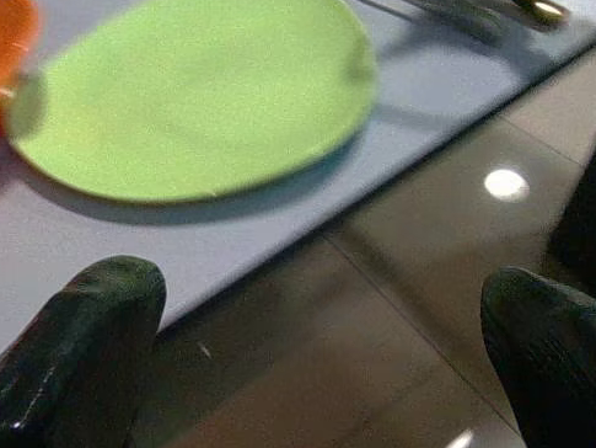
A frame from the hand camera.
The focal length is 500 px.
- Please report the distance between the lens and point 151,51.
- ~0.342 metres
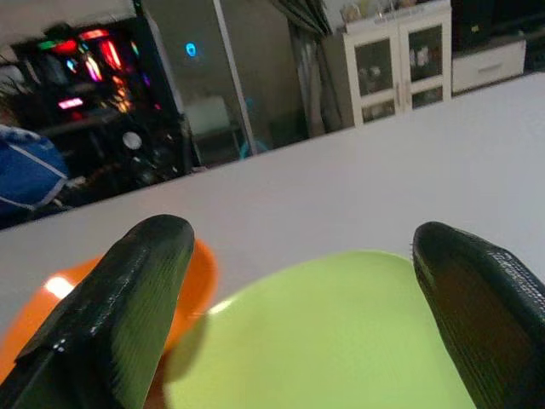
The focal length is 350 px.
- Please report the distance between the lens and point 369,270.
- ~0.309 metres
